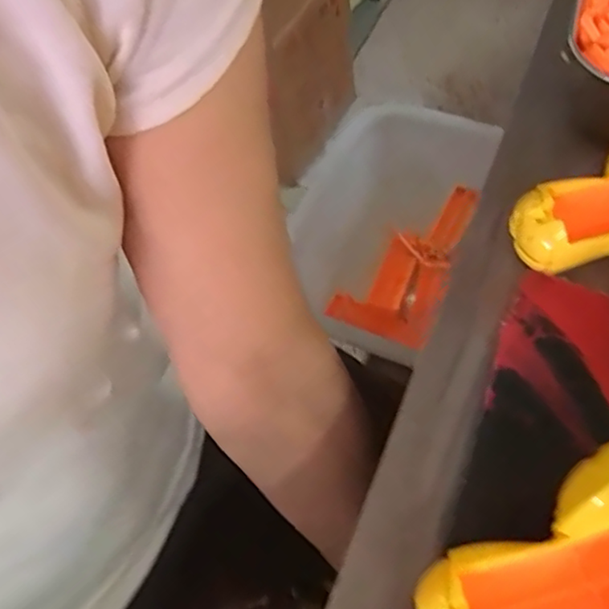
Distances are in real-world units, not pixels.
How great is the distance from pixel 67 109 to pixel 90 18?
25mm

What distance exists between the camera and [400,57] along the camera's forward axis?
1641 mm

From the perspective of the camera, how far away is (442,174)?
0.746 meters

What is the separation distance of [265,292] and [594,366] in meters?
0.159

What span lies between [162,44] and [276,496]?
23.9cm

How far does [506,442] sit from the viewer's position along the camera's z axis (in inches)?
10.50

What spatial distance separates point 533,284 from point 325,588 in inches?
10.63

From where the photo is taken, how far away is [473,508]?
0.254 m

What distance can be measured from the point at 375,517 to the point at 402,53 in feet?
5.190

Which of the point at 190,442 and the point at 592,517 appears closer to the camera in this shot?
the point at 592,517

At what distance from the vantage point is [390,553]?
0.835 ft

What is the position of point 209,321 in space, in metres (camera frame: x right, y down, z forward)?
(-0.038, 0.008, 0.280)

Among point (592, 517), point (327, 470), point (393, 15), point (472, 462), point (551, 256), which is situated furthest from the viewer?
point (393, 15)

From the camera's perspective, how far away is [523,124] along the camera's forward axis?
1.251 ft

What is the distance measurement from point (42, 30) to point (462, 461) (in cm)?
21.1

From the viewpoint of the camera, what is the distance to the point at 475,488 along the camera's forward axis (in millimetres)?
258

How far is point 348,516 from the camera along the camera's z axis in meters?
0.365

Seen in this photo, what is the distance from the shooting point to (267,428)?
31.7cm

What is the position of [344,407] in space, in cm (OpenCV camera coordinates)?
(2.2, 5.5, 33.8)

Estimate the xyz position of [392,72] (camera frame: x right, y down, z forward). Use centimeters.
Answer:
(23.5, -60.2, 165.1)

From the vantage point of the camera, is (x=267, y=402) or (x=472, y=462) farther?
(x=267, y=402)

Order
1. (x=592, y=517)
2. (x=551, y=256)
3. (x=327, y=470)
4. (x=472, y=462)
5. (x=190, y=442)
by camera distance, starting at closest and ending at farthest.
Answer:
(x=592, y=517) < (x=472, y=462) < (x=551, y=256) < (x=327, y=470) < (x=190, y=442)

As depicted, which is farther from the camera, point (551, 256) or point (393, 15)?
point (393, 15)
